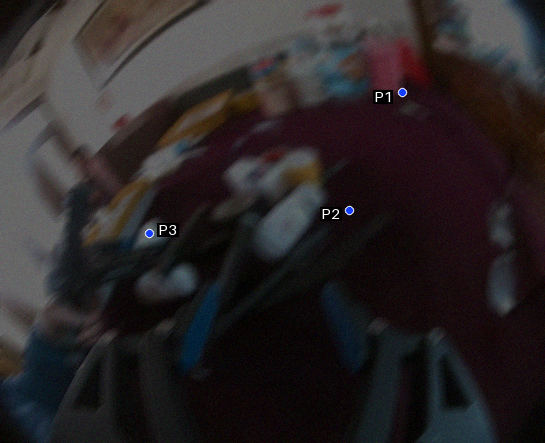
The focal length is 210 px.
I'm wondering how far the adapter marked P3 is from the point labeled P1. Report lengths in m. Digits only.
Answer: 0.560
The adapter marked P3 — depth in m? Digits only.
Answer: 0.243
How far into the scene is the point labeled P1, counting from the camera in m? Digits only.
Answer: 0.327
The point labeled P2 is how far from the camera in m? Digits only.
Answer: 0.203
